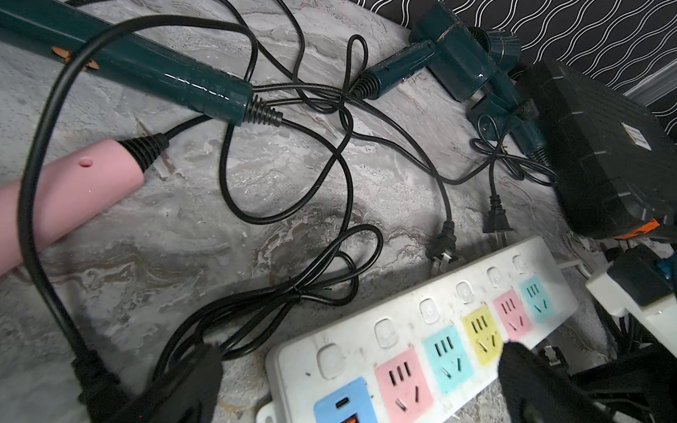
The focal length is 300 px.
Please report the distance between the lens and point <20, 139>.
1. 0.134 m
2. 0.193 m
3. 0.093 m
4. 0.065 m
2.
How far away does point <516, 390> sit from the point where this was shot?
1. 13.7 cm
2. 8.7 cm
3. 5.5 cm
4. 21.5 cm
2.
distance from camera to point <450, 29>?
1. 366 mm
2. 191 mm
1.
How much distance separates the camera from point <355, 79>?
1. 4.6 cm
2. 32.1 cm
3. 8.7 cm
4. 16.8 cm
2.
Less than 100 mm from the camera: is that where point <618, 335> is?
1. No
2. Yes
1.
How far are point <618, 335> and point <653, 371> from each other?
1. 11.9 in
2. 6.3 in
2.
